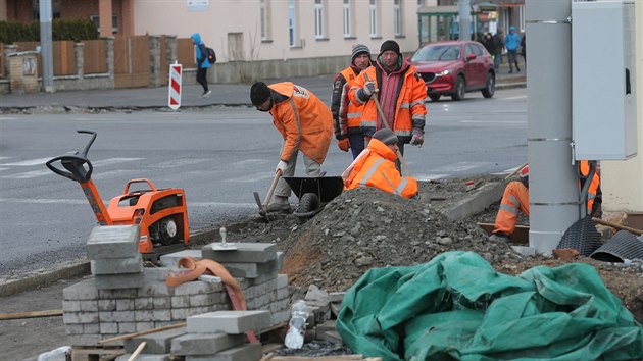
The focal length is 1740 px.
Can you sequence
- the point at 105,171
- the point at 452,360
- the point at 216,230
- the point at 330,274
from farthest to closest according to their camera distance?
the point at 105,171, the point at 216,230, the point at 330,274, the point at 452,360

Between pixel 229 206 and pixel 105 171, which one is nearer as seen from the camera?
pixel 229 206

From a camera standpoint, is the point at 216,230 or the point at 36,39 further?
the point at 36,39

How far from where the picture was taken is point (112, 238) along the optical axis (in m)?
8.66

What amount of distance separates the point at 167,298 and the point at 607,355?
2175mm

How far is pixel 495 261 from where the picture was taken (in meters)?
11.2

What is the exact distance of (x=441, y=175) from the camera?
859 inches

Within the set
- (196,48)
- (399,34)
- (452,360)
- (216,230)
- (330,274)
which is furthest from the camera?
(399,34)

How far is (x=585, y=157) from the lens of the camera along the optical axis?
12409 mm

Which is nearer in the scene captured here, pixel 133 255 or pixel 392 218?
pixel 133 255

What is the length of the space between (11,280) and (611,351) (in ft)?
18.9

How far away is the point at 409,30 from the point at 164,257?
229 feet

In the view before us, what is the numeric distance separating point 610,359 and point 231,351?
1.88 m

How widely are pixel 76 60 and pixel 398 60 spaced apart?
36560mm

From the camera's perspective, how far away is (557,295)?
8.51 meters

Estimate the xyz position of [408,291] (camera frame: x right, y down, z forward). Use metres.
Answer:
(0.44, 0.56, 8.84)

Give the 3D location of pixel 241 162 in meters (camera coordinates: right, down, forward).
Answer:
(-1.13, -0.25, 24.57)

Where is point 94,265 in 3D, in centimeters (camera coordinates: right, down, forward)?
(-112, 42, 854)

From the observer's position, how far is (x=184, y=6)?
59.7m

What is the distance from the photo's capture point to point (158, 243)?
14.4 m

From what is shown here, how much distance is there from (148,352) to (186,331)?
0.21m

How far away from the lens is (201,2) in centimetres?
5839

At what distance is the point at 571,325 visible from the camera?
8.20 m
